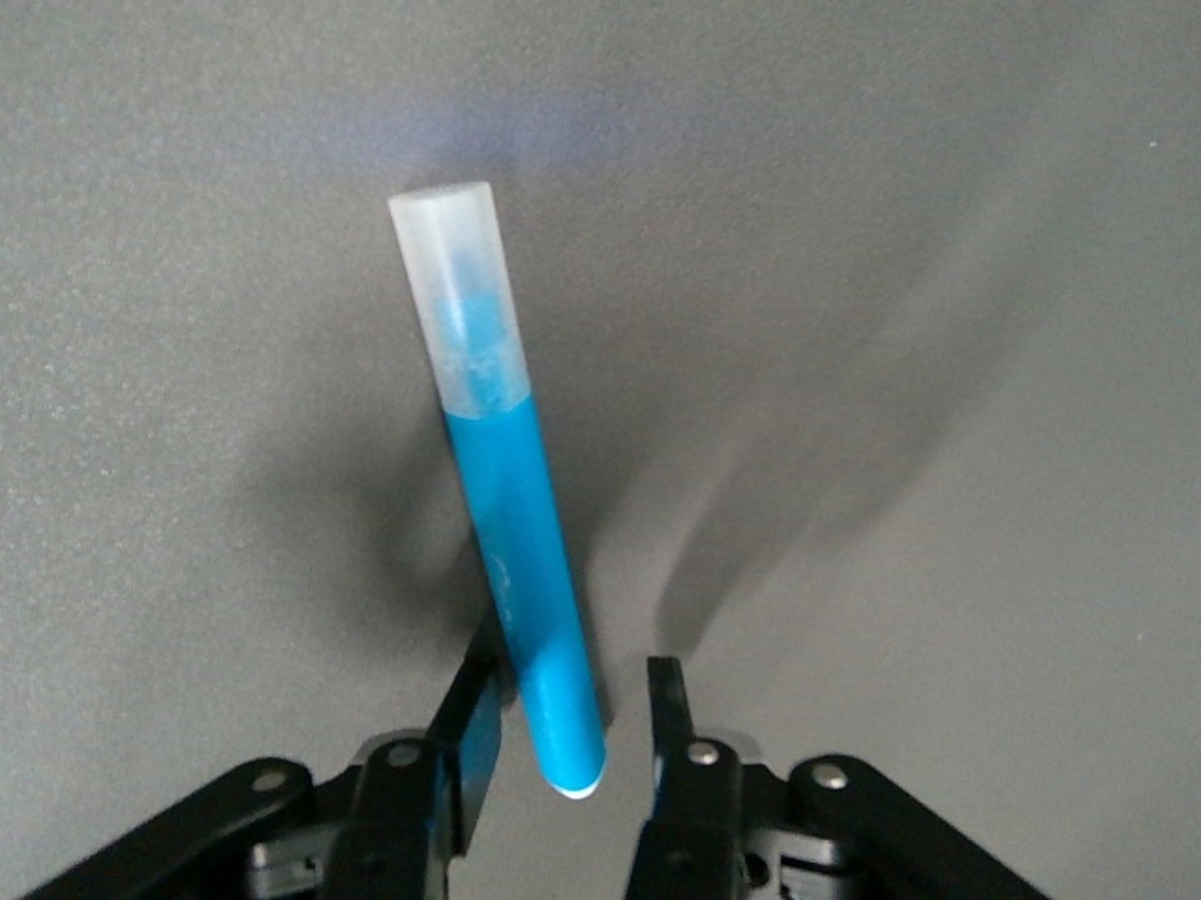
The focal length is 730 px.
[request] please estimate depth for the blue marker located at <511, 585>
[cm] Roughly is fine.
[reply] 14 centimetres
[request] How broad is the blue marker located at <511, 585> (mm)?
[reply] 16 millimetres
